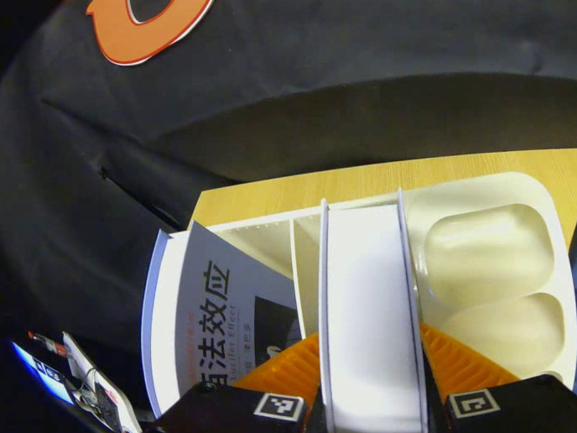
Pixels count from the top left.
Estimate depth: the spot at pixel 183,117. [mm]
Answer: 391 mm
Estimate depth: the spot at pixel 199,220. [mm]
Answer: 544 mm
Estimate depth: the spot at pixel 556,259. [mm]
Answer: 97 mm
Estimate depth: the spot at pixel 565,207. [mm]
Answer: 216 mm
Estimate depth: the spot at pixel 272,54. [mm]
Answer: 271 mm
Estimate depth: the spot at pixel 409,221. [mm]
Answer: 153 mm
